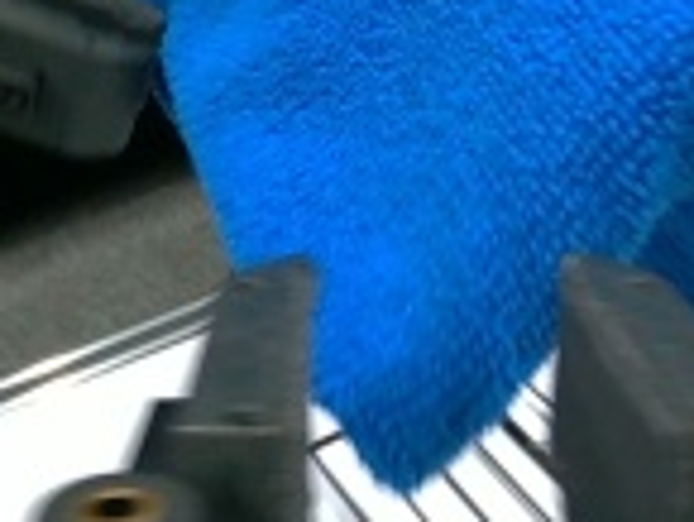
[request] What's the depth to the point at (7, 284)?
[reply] 149 centimetres
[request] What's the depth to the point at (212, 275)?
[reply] 150 centimetres
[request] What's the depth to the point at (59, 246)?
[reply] 155 centimetres
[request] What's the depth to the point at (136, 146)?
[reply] 156 centimetres
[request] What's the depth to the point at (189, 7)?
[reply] 21 centimetres
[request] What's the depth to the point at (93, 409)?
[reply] 45 centimetres
